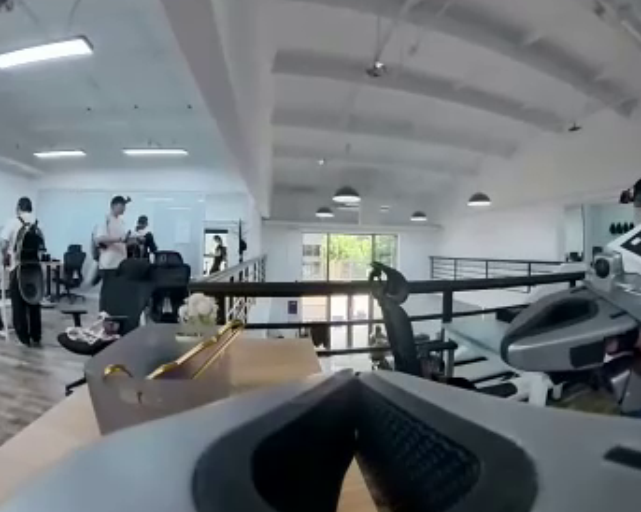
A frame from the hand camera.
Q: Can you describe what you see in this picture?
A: I see a bright, white-walled upper-level workspace with a wooden desk holding a grey bin and gold-coloured items, office chairs and people standing on the left, a dark railing ahead, and large grey gripper parts in the foreground and at the right.
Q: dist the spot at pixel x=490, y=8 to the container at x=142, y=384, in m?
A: 3.72
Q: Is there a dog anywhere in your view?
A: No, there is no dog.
